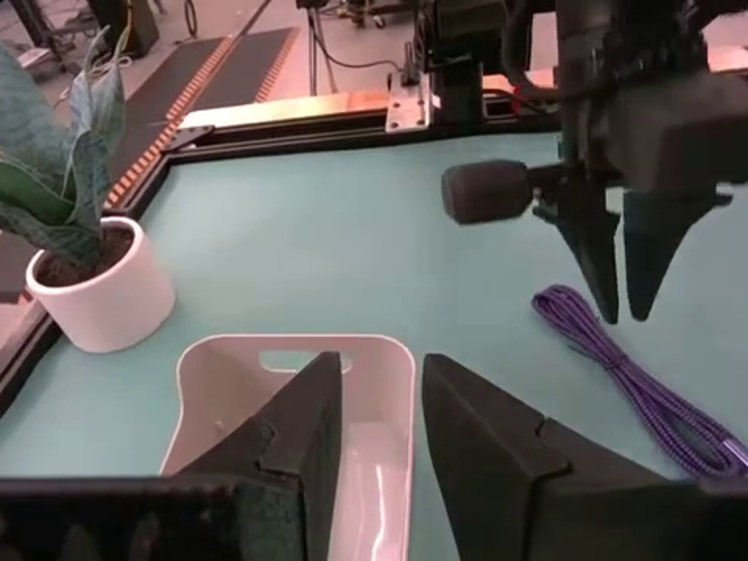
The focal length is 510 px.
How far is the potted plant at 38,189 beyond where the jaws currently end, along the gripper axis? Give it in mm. Around 273 millimetres.
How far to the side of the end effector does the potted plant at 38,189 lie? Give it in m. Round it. Left 0.23 metres.
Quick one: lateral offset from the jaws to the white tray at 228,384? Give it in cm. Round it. Left 9 centimetres.
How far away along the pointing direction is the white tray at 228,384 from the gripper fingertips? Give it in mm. Around 203 millimetres.
